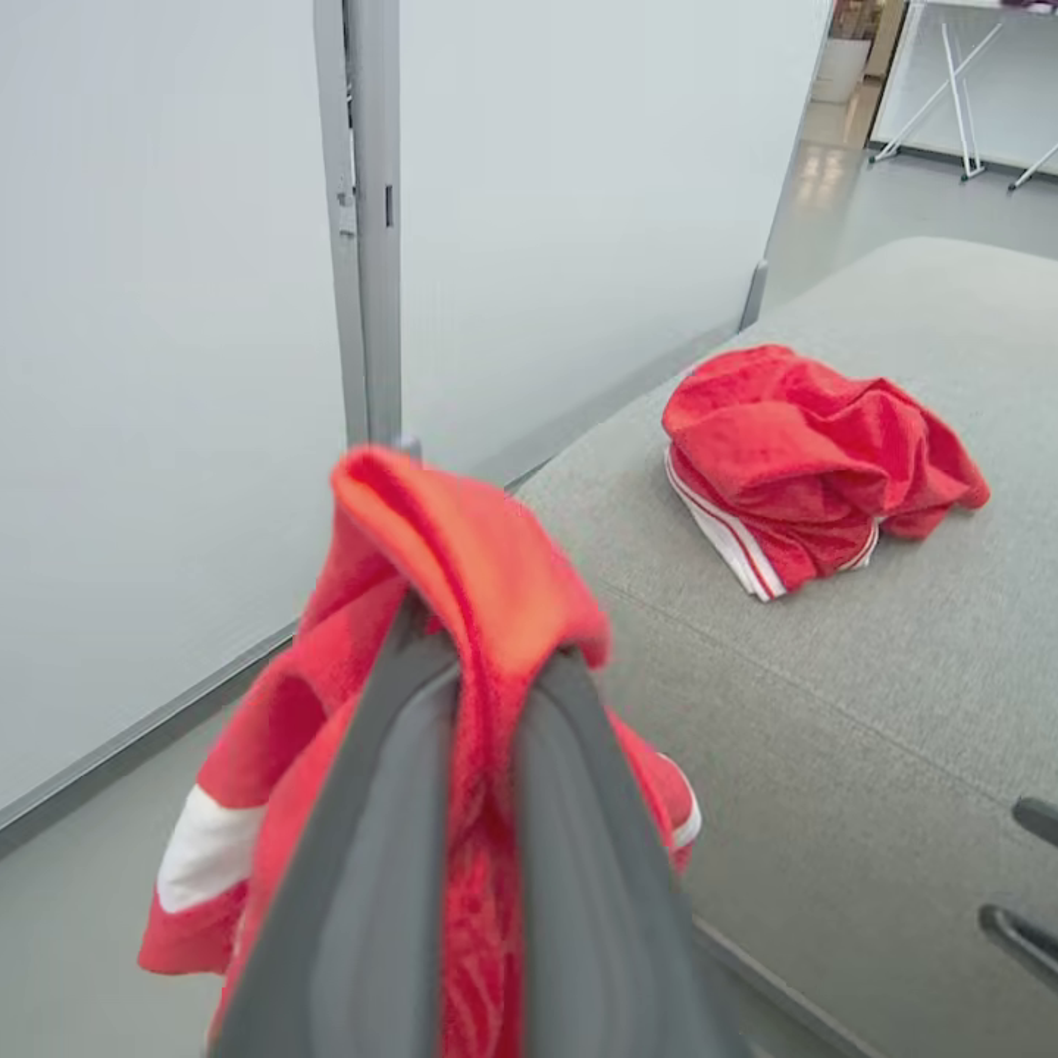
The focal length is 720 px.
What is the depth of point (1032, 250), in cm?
253.0
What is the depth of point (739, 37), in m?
0.981
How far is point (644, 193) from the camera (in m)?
0.966
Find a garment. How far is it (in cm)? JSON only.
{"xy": [813, 460], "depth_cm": 40.5}
